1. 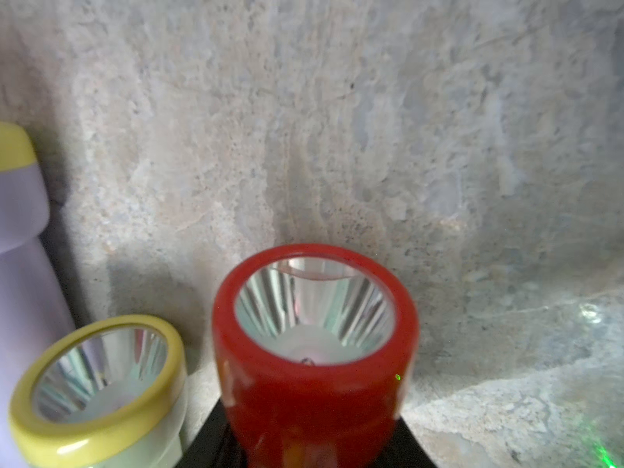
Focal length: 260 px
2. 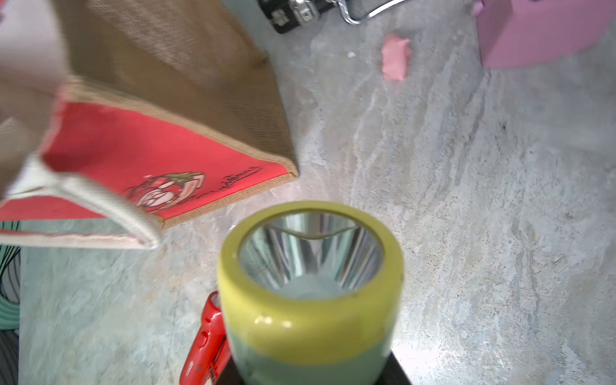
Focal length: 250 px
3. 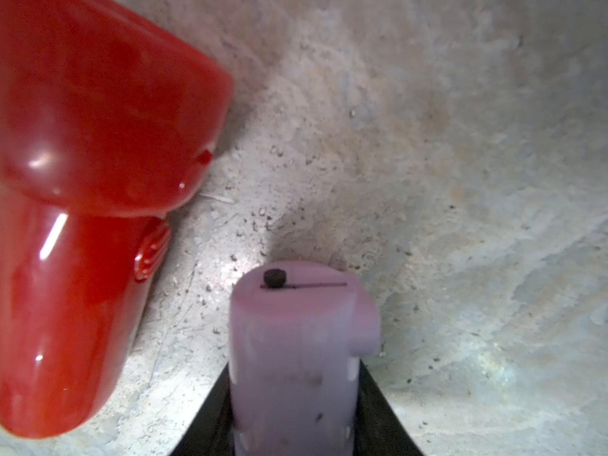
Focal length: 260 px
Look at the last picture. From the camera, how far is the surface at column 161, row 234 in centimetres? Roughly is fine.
Roughly 7 centimeters.
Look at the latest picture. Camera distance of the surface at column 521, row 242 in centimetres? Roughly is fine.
Its depth is about 8 centimeters.
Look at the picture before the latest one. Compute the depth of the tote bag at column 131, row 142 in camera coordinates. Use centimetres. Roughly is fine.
It's roughly 18 centimeters from the lens.
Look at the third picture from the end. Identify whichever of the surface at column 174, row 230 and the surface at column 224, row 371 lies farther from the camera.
The surface at column 174, row 230 sits farther back.
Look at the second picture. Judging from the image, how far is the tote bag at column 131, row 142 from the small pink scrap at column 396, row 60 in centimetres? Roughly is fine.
I get 27 centimeters.
